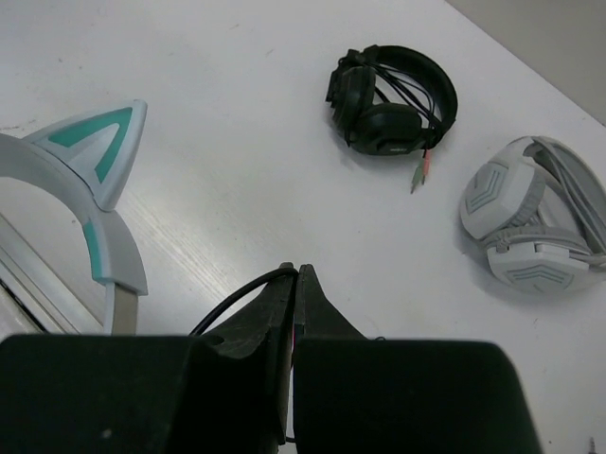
**Question:** What is the depth value of the surface at (115, 243)? Roughly is fine. Tell me briefly.
**Answer:** It's about 14 cm away.

**Question:** Which one's nearer, the surface at (396, 265) or the surface at (329, 61)? Tell me briefly.
**Answer:** That would be the surface at (396, 265).

**Question:** Which of these is closer to the viewer: the surface at (455, 154) or the surface at (8, 132)? Tell me briefly.
**Answer:** Pretty sure it's the surface at (8, 132).

